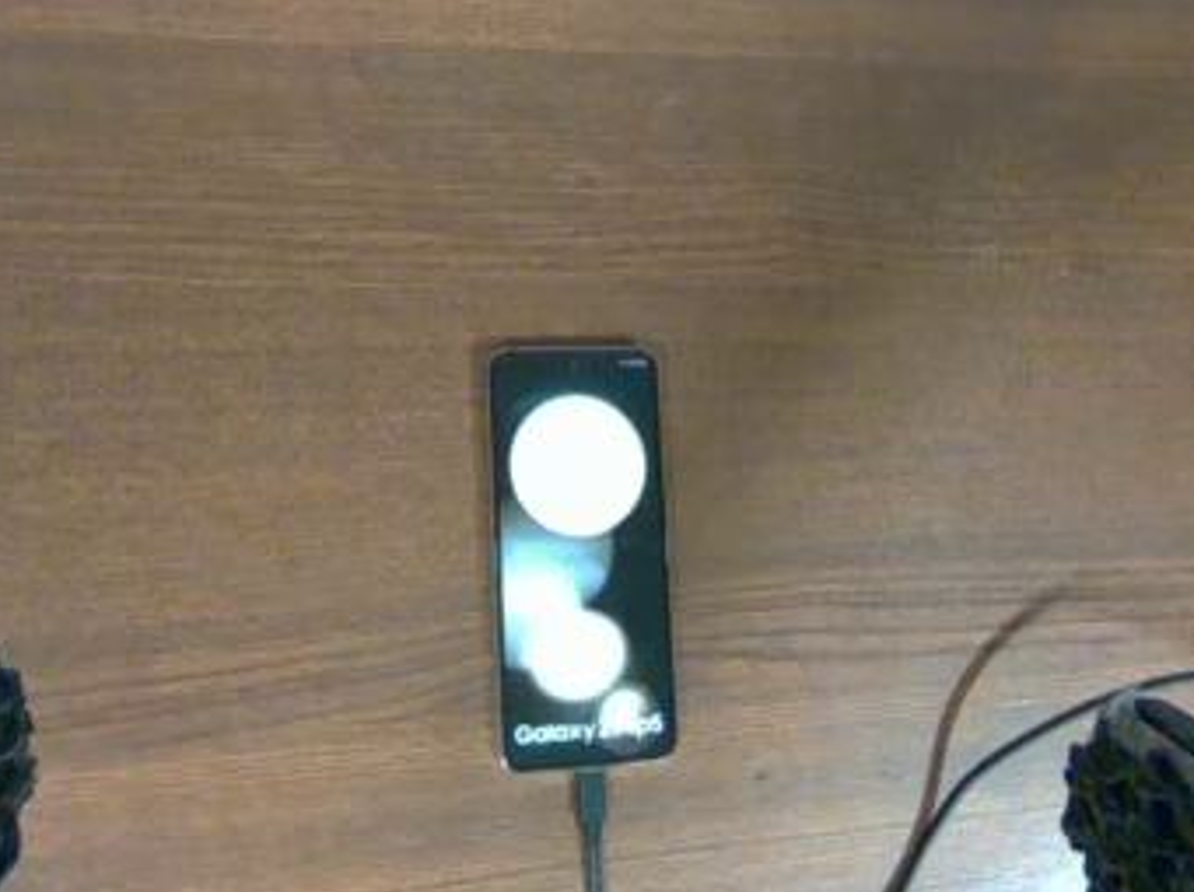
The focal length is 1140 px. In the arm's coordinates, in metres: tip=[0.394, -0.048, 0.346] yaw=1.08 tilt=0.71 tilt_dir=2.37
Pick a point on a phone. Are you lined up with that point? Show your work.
Phone: at (586, 641)
Spot straight below the gripper: (352, 633)
Error right in the picture ≈ 0.090 m
Error up in the picture ≈ -0.004 m
Picture right, in the arm's axes = (cos(yaw), sin(yaw)) = (cos(1.08), sin(1.08)) = (0.471, 0.882)
Picture up, in the arm's axes = (-sin(yaw), cos(yaw)) = (-0.882, 0.471)
Move = error right × picture right + error up × picture up = 0.090 × (0.471, 0.882) + (-0.004) × (-0.882, 0.471) = (0.046, 0.077) m
New position = tip + move = (0.394, -0.048) + (0.046, 0.077) = (0.440, 0.029) m
Length of the move = √(0.046² + 0.077²) = 0.090 m
Lined up (within 0.02 m)? 0.090 ≥ 0.02, so no
